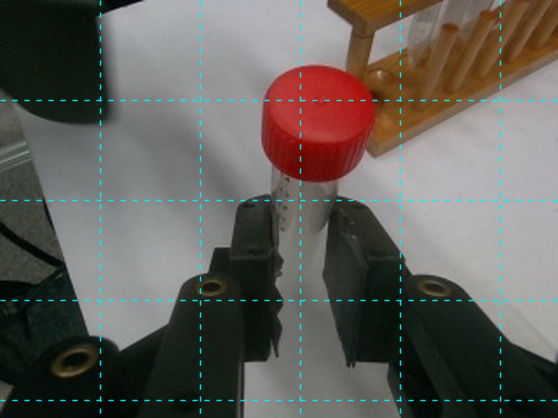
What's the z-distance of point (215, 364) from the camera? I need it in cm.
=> 5.2 centimeters.
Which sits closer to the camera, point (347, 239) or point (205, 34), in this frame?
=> Point (347, 239).
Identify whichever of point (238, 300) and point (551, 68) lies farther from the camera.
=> Point (551, 68).
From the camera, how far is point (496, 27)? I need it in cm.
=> 25.4 centimeters.
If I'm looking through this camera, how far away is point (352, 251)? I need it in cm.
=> 7.8 centimeters.
